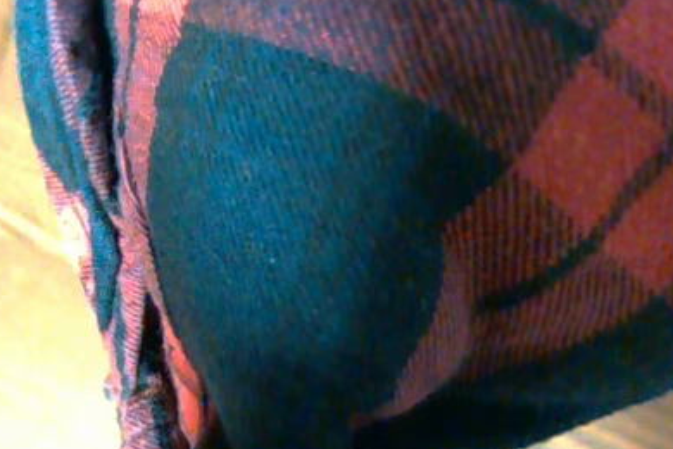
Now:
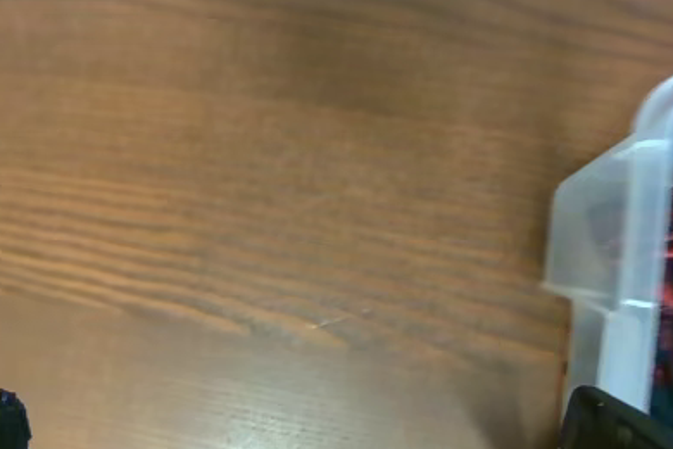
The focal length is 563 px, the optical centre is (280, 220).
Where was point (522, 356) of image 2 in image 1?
out of view
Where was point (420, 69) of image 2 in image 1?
out of view
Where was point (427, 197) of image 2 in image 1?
out of view
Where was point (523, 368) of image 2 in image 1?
out of view
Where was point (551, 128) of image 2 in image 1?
out of view
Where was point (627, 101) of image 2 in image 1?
out of view
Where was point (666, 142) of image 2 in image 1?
out of view
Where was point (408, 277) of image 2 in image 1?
out of view
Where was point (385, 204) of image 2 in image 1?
out of view
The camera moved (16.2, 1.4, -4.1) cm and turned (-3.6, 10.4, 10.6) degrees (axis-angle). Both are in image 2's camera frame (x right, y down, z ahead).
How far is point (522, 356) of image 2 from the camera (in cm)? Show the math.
Match in image 1: out of view, so can't triangulate
Estimated depth ≈ 32.4 cm
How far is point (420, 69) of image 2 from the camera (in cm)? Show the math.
Match in image 1: out of view, so can't triangulate
Estimated depth ≈ 34.2 cm
